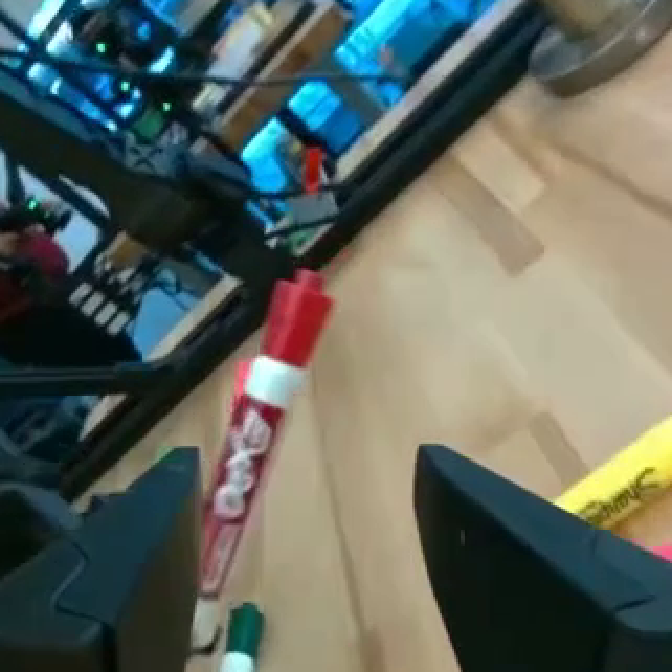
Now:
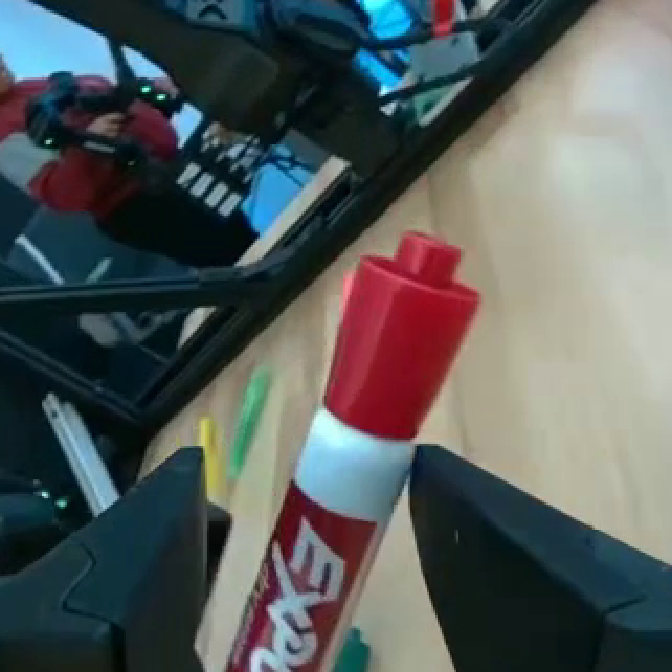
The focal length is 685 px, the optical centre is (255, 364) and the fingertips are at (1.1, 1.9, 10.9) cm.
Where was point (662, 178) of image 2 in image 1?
[448, 295]
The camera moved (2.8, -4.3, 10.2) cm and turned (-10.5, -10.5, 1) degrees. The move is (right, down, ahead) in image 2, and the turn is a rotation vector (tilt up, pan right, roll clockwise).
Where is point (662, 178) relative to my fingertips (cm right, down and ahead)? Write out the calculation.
Match in image 1: (448, 295)
Lens distortion: small
Corrected for the turn = (448, 295) rotated by (10.5, 10.5, -1) degrees = (601, 149)
Shift in x = 601 − 662 = -61 px
Pixels from centre = 601 − 255 = 346 px
Depth = (focal length × move right − pixels from centre × move ahead) / shift = (685 × 2.8 − 346 × 10.2) / (-61) = (1918 − 3529.2) / (-61) = -1611.2 / (-61) = 26.4 cm
Right of the camera ≈ 15.9 cm
Down from the camera ≈ -7.3 cm
From the fingertips = (right, down, depth) − fingertips = (15.9, -7.3, 26.4) − (1.1, 1.9, 10.9) = (14.8, -9.2, 15.5) cm
Between the fingers? no
